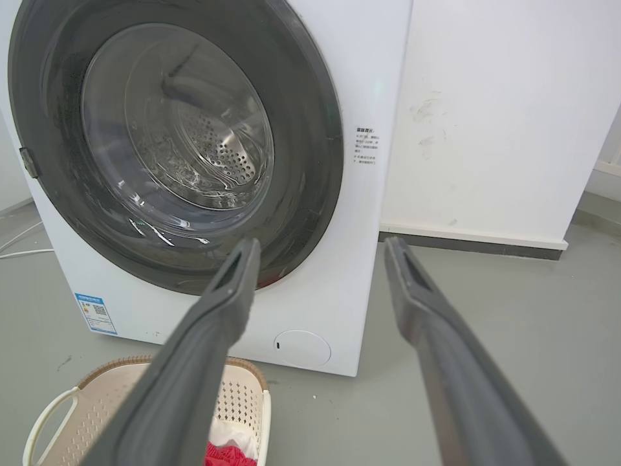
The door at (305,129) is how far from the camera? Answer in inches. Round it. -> About 15in from the camera.
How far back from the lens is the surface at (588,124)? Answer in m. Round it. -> 0.86m, roughly.
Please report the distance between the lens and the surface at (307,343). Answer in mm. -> Roughly 621mm from the viewpoint.
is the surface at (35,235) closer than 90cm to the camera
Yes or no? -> no
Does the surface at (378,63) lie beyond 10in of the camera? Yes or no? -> yes
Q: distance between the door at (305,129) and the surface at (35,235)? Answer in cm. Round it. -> They're about 128cm apart.
